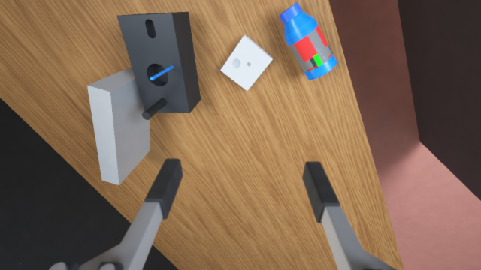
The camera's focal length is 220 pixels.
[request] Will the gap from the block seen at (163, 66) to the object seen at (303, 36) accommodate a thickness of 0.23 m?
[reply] No
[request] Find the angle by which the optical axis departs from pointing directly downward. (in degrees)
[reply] 32 deg
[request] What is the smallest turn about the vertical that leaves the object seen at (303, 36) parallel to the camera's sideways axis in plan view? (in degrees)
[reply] 54 deg
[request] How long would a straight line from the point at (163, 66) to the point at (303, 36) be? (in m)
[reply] 0.22 m
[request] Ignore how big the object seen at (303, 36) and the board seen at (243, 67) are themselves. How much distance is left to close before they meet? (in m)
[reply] 0.03 m
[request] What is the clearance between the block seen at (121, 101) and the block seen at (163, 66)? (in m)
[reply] 0.01 m
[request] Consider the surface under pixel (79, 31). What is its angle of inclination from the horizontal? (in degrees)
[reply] 0 deg
